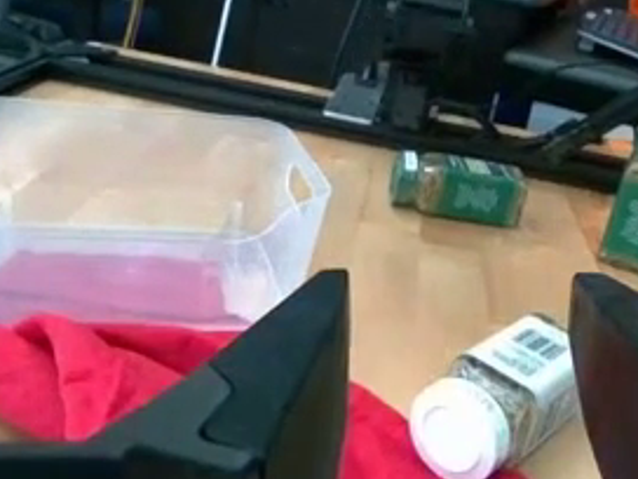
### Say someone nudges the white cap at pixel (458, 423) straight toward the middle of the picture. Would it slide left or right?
Left.

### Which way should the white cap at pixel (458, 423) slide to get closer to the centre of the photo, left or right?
Left.

